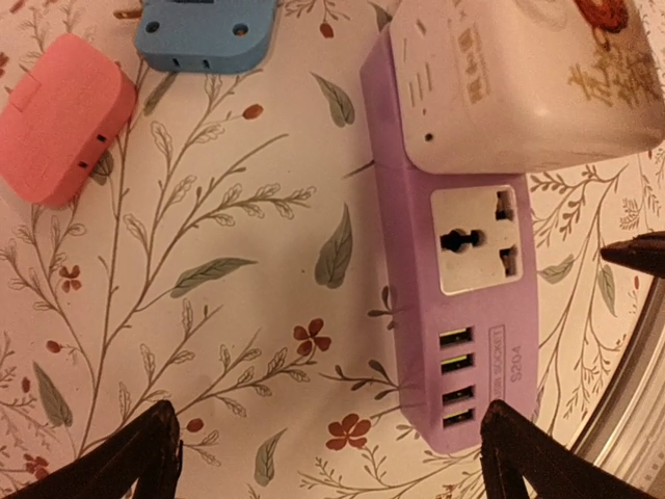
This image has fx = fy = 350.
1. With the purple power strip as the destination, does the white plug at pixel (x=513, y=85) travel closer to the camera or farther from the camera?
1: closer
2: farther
2
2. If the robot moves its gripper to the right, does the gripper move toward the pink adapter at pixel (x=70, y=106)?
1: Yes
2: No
2
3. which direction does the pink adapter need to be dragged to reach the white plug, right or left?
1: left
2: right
2
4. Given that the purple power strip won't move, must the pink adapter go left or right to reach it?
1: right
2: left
1
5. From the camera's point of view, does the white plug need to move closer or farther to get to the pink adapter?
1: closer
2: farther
2
